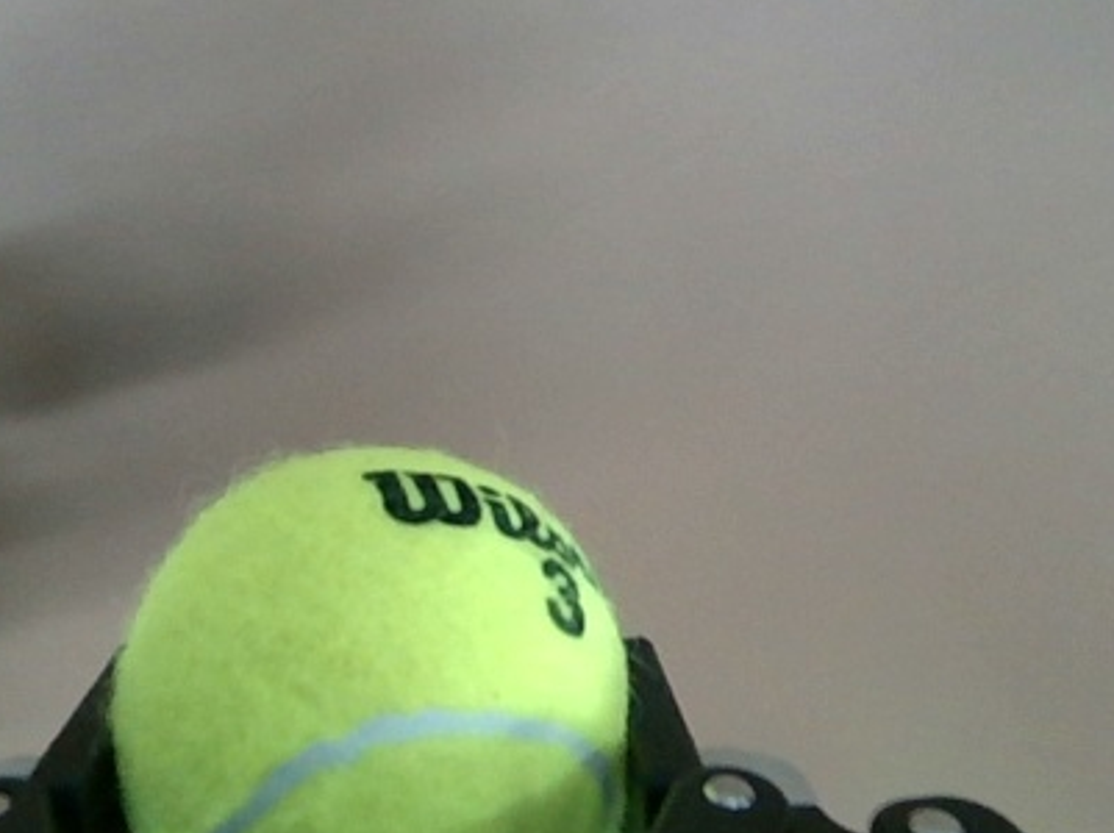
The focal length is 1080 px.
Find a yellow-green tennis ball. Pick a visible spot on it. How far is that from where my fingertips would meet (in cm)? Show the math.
Where the fingertips would meet: pixel (386, 681), depth ≈ 16.4 cm
Yellow-green tennis ball: pixel (373, 701), depth ≈ 11.6 cm
Forward = object depth − fingertip depth = 11.6 − 16.4 = -4.8 cm
Right of the fingertips ≈ 0.2 cm
Down from the fingertips ≈ -1.5 cm
Total distance = √(forward² + right² + down²) = √((-4.8)² + 0.2² + (-1.5)²) = 5.0 cm
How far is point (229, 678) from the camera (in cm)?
12.0
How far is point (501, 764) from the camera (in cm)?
11.7
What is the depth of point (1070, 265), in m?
0.440
